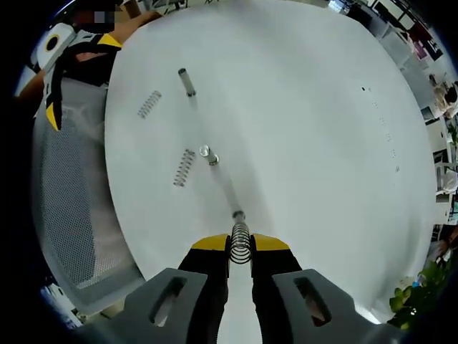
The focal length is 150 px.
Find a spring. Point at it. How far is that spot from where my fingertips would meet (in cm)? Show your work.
Where the fingertips would meet: pixel (239, 239), depth ≈ 12.5 cm
Spring: pixel (188, 155), depth ≈ 21.0 cm
Ahead = object depth - fingertip depth = 21.0 - 12.5 = 8.5 cm
Right of the fingertips ≈ -7.1 cm
Down from the fingertips ≈ -8.2 cm
Total distance = √(ahead² + right² + down²) = √(8.5² + (-7.1)² + (-8.2)²) = 13.8 cm
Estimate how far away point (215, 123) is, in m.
0.215
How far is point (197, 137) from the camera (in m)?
0.213
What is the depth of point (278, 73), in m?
0.228
